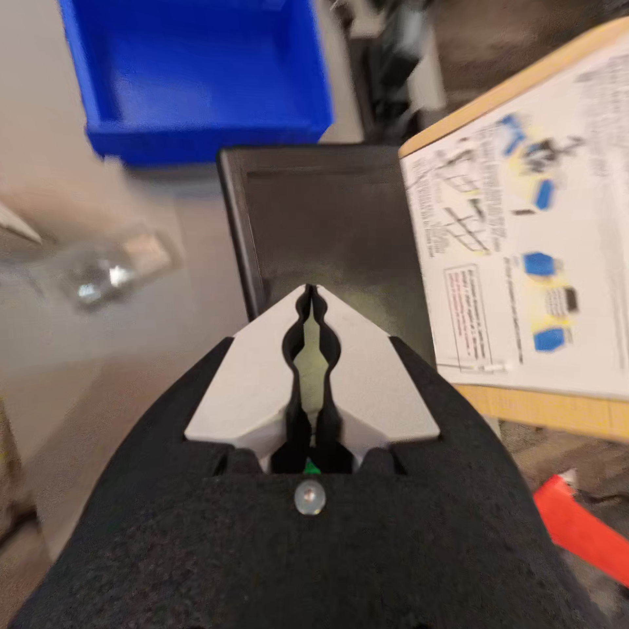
The black flat tray-like panel at pixel <323, 221> sits 22cm from the camera.
The z-distance from the camera to the blue bin at pixel <204, 78> is 39cm.
The Euclidean distance from the board at pixel <527, 221> to the blue bin at pixel <204, 78> measures 47cm.
In the comparison between the surface at <459, 25> and the surface at <210, 434>, the closer to the camera is the surface at <210, 434>.
Comparing the surface at <25, 33> with the board at pixel <527, 221>, the object at greater depth is the surface at <25, 33>.
The distance from the camera to the surface at <241, 459> is 6cm.
